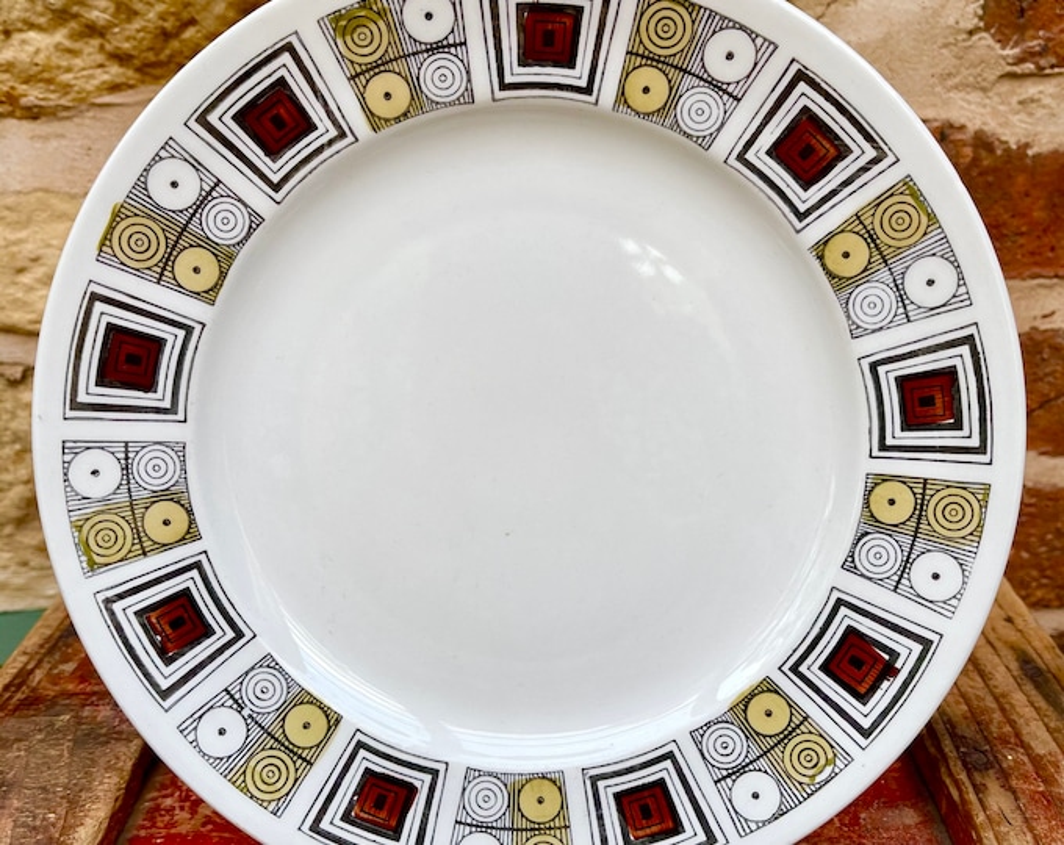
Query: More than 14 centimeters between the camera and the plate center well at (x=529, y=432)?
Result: Yes.
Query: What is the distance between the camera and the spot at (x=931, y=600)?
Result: 30.5 centimeters.
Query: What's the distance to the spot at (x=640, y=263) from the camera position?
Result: 31.1 centimeters.
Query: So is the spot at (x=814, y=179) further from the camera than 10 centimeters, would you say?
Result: Yes.
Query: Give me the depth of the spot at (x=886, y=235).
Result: 29.7 centimeters.
